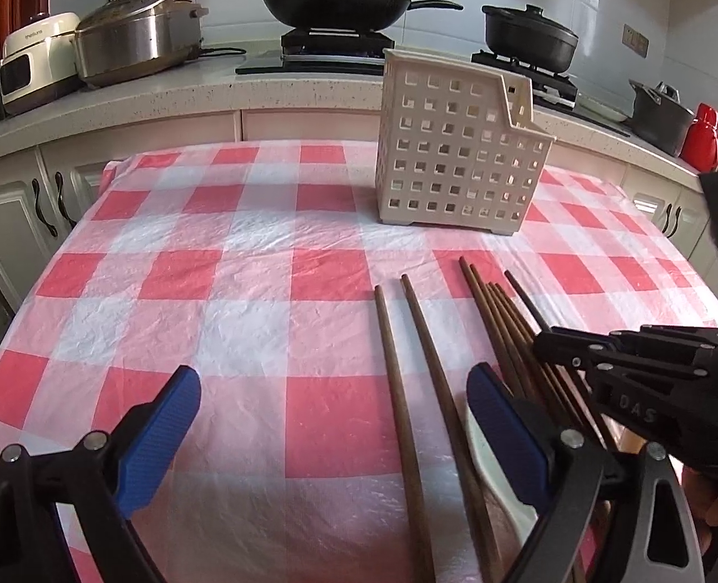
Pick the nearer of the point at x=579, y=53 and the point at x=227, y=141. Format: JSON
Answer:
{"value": "point at x=227, y=141"}
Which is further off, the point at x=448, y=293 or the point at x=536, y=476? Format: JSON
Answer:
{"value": "point at x=448, y=293"}
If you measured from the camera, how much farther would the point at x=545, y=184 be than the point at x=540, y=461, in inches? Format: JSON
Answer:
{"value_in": 14.4}
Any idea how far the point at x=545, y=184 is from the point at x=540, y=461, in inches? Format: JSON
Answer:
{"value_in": 18.7}
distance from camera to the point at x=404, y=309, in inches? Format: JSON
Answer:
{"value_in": 9.0}
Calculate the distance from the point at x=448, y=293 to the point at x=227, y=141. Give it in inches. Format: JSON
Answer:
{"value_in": 14.9}
